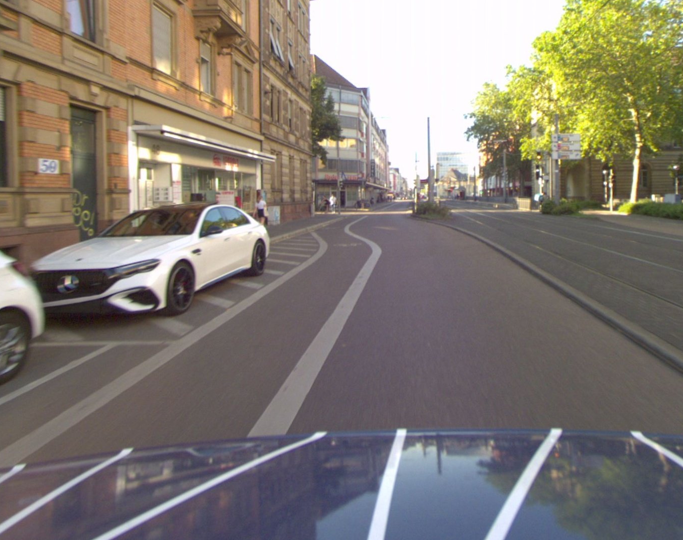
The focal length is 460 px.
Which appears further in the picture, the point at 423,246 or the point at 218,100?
the point at 218,100

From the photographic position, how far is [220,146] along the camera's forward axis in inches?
652

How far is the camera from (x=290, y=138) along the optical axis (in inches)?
1115

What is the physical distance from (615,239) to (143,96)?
15.2m

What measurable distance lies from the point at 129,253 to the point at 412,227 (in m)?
16.6

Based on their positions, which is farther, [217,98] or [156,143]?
[217,98]

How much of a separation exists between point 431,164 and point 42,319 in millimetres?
25974

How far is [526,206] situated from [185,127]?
91.1ft

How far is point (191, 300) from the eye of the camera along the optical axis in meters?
7.05

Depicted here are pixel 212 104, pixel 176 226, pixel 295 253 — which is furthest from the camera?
pixel 212 104

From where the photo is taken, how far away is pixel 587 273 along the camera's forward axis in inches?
334

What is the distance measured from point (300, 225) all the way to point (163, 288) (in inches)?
762

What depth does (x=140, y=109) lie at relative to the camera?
44.3 ft

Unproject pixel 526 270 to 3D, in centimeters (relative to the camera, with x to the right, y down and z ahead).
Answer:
(378, 2, 896)

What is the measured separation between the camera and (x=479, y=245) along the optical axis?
541 inches

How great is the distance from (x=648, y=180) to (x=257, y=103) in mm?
46431

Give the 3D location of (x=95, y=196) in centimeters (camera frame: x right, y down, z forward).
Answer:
(-614, -194, 1243)

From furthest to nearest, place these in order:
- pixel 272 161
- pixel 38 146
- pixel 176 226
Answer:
pixel 272 161, pixel 38 146, pixel 176 226

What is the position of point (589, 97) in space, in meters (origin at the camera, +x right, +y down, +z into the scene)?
(20.41, -13.89, 33.45)

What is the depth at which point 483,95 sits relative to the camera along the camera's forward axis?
213ft

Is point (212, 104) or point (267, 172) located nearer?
point (212, 104)

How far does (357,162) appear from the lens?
6272 centimetres

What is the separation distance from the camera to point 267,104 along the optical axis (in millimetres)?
24024
